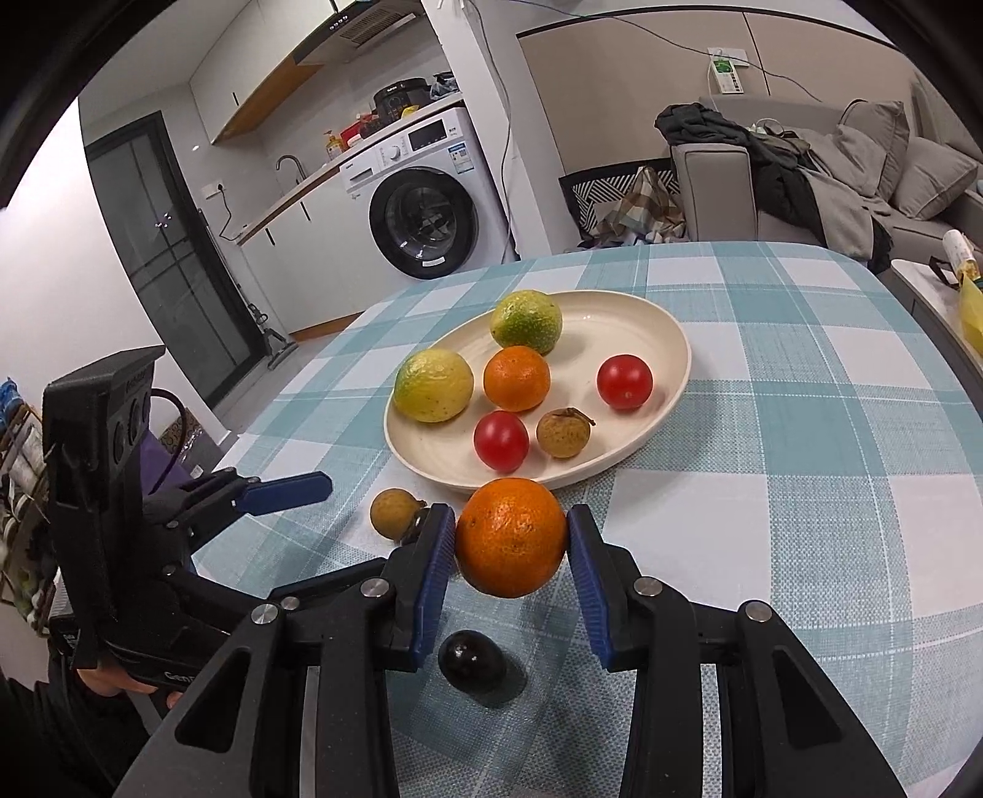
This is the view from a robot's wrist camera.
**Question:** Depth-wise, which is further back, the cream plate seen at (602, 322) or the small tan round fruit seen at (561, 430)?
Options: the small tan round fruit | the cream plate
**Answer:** the cream plate

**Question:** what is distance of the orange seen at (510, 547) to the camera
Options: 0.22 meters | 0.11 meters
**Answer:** 0.11 meters

